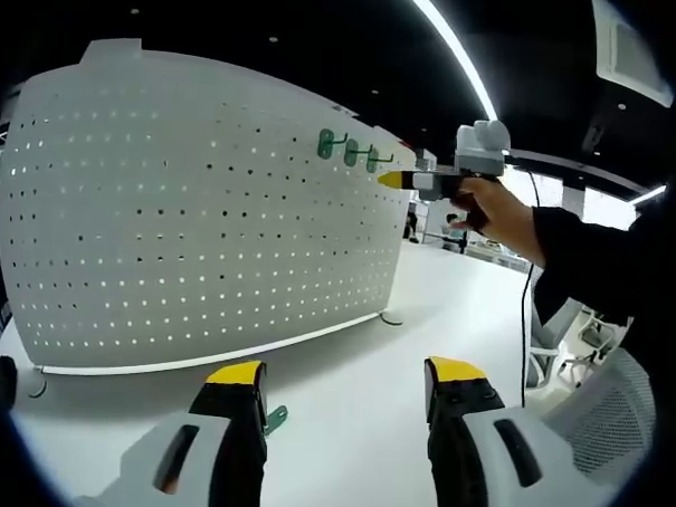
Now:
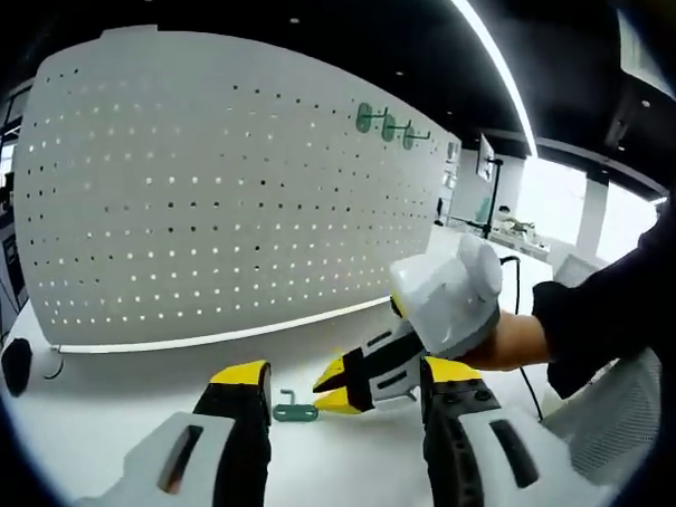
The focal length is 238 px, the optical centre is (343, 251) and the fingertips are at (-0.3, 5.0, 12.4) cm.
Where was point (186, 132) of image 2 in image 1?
[160, 163]
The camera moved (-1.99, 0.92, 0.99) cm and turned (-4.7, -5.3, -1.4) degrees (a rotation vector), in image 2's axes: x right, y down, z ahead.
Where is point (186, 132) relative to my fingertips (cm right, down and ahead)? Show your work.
In image 1: (160, 163)
Lens distortion: too large to triangulate
Depth ≈ 17.4 cm
Right of the camera ≈ -15.5 cm
Down from the camera ≈ -11.8 cm
Offset = (right, down, depth) - fingertips = (-15.5, -11.8, 17.4) - (-0.3, 5.0, 12.4) = (-15.2, -16.8, 5.0) cm
Would the fingertips close on that exact spot? no
